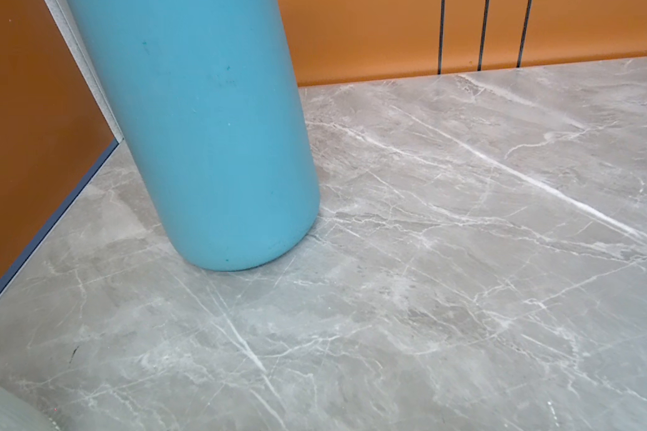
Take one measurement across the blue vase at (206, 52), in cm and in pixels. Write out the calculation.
Physical size ≈ 8.2 cm
Edges: (107, 95), (280, 21)
Apparent size = sqrt((280 - 107)^2 + (95 - 21)^2) = 188 px
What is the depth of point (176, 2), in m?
0.15
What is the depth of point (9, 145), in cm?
35.2
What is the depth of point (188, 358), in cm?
21.6
